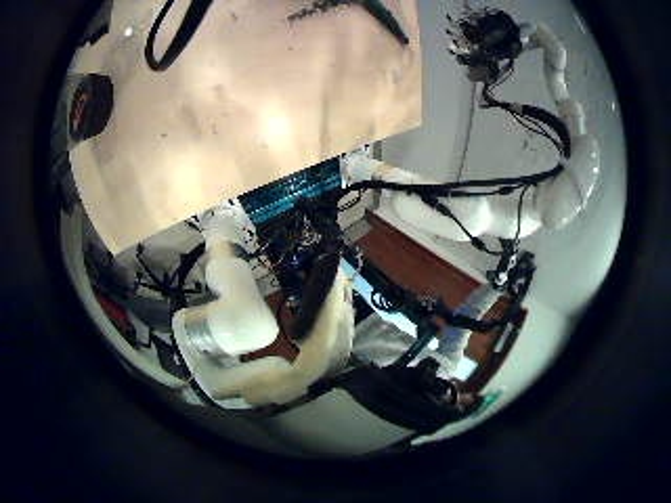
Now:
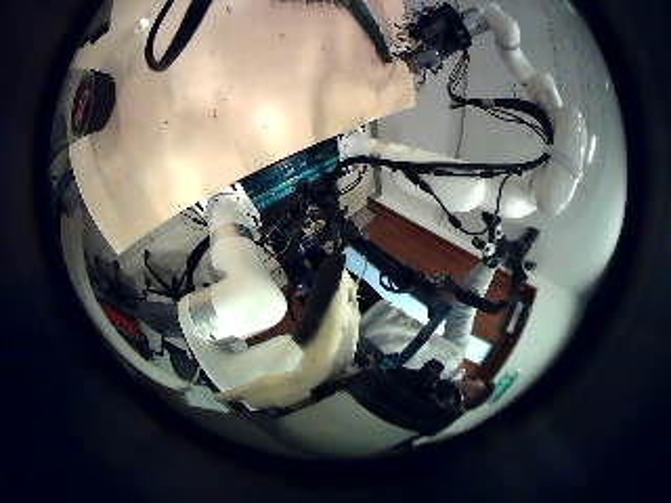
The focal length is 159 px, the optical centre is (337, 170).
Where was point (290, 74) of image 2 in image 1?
[296, 89]
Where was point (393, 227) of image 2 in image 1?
[389, 242]
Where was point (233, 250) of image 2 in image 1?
[229, 271]
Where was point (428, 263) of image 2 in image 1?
[421, 283]
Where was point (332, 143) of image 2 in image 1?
[334, 162]
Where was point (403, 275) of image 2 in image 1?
[395, 294]
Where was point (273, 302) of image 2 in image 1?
[266, 326]
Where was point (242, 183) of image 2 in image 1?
[240, 199]
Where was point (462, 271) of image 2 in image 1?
[458, 292]
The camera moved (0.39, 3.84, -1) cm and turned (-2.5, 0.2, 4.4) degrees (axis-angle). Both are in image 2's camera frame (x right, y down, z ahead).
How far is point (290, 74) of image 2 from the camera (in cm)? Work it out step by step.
Same point in image 1: (296, 89)
Lens distortion: too large to triangulate
Depth by eye ~ 32.8 cm
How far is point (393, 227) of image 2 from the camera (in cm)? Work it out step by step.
Same point in image 1: (389, 242)
Lens distortion: small
With the camera's turn undone = (389, 242) rotated by (2.5, -0.2, -4.4) degrees = (392, 230)
Parallax in y = 230 - 227 = 3 px, too small to triangulate
Depth by eye ~ 162.6 cm
